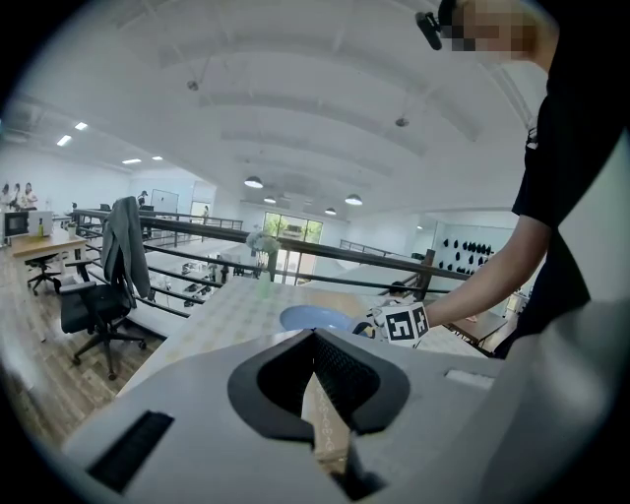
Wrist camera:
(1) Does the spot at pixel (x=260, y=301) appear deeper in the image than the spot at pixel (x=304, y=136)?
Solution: no
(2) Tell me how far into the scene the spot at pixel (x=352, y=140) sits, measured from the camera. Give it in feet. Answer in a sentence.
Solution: The spot at pixel (x=352, y=140) sits about 9.4 feet away.
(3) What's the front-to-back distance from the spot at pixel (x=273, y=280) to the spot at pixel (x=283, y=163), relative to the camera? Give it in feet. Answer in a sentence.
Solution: The spot at pixel (x=283, y=163) is 9.2 feet farther back.
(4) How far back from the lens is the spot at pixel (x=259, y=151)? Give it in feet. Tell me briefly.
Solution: About 11.5 feet from the camera.
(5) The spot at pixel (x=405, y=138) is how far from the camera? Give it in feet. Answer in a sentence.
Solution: That's 7.8 feet.
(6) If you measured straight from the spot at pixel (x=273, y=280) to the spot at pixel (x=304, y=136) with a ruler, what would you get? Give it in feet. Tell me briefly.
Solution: Somewhere around 11.6 feet.
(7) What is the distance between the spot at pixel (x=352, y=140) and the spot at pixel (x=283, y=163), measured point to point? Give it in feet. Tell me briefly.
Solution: About 6.5 feet.
